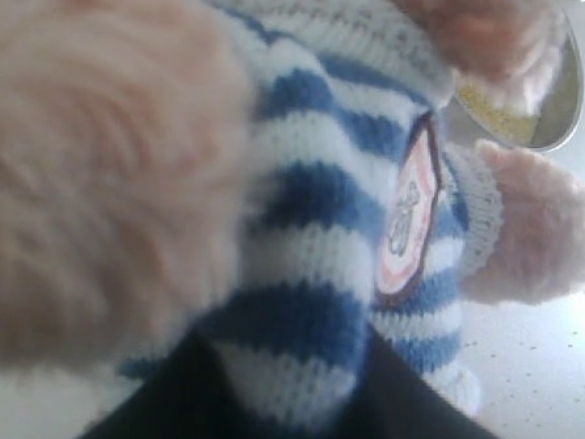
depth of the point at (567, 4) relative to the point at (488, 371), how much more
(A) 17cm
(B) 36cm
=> (A) 17cm
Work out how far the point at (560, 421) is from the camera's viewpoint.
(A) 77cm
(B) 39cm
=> (B) 39cm
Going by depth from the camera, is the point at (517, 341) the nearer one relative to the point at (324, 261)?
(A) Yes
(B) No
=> (B) No
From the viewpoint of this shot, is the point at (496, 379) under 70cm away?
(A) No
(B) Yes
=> (B) Yes
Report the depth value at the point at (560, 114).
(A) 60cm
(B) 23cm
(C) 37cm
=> (C) 37cm
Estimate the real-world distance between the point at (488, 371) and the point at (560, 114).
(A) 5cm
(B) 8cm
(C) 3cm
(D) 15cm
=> (D) 15cm
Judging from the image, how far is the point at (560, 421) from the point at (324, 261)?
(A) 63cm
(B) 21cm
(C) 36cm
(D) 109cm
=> (C) 36cm
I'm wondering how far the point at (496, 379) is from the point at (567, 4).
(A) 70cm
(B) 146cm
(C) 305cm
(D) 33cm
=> (D) 33cm
